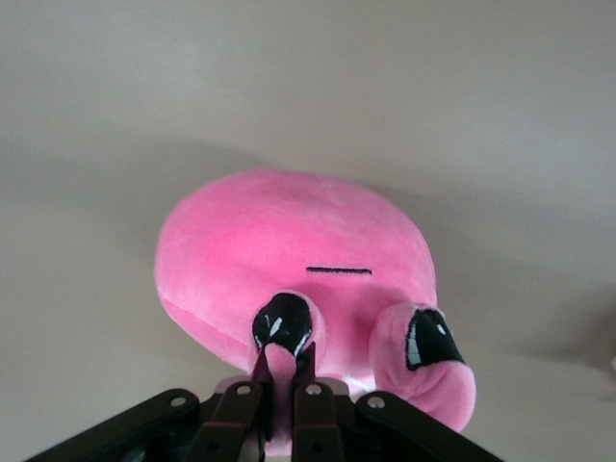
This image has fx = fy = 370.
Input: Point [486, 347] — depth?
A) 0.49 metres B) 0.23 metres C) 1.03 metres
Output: A
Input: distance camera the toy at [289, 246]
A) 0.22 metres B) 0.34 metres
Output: A
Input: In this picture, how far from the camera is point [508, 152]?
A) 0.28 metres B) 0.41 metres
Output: B
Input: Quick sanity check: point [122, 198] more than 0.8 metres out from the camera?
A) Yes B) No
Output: B
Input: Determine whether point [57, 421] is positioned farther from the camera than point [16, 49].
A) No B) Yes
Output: B
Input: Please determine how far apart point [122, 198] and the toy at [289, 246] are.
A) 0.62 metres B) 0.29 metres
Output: B
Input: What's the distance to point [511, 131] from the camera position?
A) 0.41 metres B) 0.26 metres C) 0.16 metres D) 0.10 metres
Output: A
